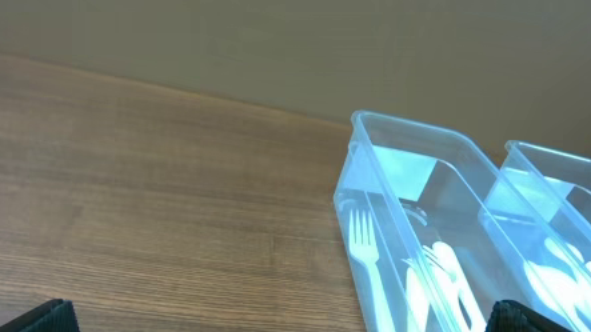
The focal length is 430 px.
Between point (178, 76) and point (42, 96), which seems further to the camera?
point (178, 76)

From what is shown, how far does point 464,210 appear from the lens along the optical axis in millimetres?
472

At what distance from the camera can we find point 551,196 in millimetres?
497

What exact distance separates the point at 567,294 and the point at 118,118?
1.663ft

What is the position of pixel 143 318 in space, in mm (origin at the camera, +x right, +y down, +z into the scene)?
(-102, 102, 285)

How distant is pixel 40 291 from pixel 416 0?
0.533 m

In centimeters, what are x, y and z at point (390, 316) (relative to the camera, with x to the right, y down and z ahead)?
(6.9, 11.0, 31.5)

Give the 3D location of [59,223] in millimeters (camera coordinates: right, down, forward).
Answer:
(-186, 45, 335)

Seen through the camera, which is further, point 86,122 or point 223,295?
point 86,122

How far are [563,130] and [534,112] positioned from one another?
6.9 cm

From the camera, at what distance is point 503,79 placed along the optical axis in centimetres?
64.6

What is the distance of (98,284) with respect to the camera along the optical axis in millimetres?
297

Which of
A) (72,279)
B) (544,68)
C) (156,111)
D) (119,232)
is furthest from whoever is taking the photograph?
(544,68)

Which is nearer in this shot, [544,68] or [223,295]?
[223,295]

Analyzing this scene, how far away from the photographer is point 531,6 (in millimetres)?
590

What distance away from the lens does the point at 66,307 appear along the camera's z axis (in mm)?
90

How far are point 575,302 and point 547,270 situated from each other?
0.152 feet

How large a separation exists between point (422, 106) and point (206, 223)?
412 mm

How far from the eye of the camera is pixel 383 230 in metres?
0.323

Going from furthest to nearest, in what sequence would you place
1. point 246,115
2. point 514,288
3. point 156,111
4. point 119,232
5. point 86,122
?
1. point 246,115
2. point 156,111
3. point 86,122
4. point 514,288
5. point 119,232

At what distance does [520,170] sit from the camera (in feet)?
1.571

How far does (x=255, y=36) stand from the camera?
22.83 inches

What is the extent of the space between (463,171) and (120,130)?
37.3cm
